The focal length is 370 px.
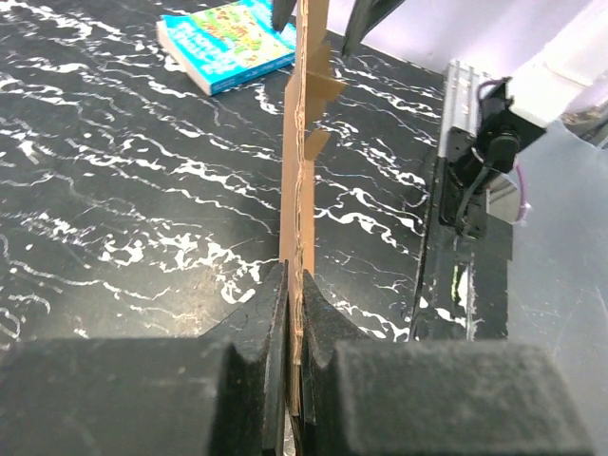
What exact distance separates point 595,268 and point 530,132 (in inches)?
10.22

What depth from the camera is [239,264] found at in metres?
0.418

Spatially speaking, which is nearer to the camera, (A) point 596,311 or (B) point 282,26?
(B) point 282,26

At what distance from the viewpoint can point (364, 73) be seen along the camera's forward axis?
63.9 centimetres

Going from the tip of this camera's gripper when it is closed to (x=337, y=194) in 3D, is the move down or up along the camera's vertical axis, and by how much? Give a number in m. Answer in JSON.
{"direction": "up", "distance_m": 0.067}

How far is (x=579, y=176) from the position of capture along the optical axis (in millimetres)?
644

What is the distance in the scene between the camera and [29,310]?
34.7cm

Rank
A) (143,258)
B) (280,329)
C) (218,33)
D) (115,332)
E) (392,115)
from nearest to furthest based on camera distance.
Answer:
(280,329) < (115,332) < (143,258) < (218,33) < (392,115)

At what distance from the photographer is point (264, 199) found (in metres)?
0.468

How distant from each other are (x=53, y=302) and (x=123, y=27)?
42.9 centimetres

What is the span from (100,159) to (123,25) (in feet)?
0.842

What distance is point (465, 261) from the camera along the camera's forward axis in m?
0.496

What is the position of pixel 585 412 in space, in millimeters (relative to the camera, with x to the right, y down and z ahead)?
(336, 212, 429)

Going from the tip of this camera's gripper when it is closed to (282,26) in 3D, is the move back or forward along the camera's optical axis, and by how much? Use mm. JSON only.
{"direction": "forward", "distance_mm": 152}

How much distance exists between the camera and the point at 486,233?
1.731ft

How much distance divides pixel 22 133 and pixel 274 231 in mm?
318

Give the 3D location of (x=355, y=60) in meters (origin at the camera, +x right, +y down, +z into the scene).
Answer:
(0.103, -0.299, 0.651)

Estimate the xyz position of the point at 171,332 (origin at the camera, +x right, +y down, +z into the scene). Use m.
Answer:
(-0.124, 0.101, 0.368)

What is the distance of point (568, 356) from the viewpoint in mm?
462

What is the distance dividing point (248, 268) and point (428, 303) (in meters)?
0.223

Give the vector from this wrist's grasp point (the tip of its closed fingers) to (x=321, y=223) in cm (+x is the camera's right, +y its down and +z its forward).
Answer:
(3.3, -2.7, 32.0)

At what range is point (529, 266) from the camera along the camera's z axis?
0.517 metres

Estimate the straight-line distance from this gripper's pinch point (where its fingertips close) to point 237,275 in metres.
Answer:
0.272

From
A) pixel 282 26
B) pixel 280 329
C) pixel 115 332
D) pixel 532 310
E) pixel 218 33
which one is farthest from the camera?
pixel 218 33

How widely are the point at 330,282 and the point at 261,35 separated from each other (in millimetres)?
408

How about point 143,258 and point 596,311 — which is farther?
point 596,311

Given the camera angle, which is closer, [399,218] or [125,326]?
[125,326]
